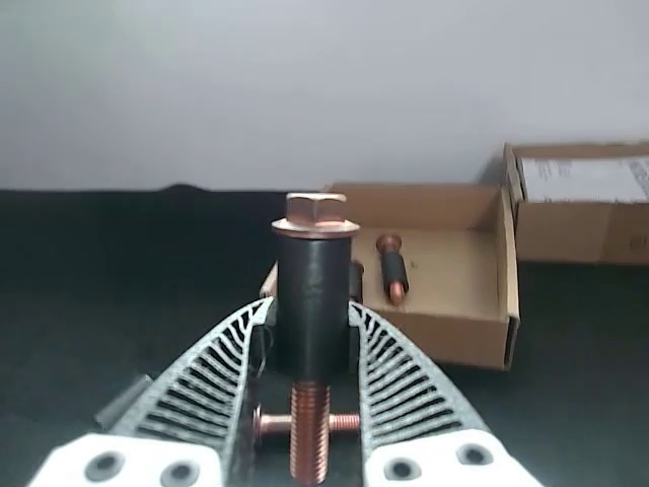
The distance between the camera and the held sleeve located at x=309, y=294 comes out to 116 mm.
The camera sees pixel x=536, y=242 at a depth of 354 mm.
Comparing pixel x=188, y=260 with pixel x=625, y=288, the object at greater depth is pixel x=188, y=260.
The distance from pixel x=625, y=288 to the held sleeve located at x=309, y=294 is 297 mm.
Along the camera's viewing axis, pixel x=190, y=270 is 434 mm out.
